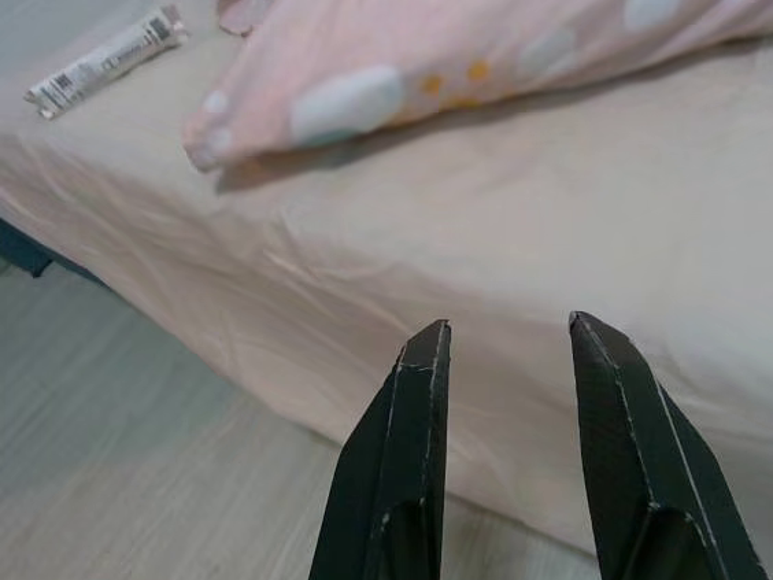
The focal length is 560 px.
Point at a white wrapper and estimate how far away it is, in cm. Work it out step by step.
Pixel: (159, 32)
Endpoints: (36, 104), (180, 19)
Size in the image = sqrt((180 - 36)**2 + (104 - 19)**2) = 167 px
Real size ~ 13.8 cm
Distance = focal length * real size / size in the image = 560 * 13.8 / 167 = 46.3 cm
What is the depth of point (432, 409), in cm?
8.2
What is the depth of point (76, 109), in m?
0.466
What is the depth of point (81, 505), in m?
0.651
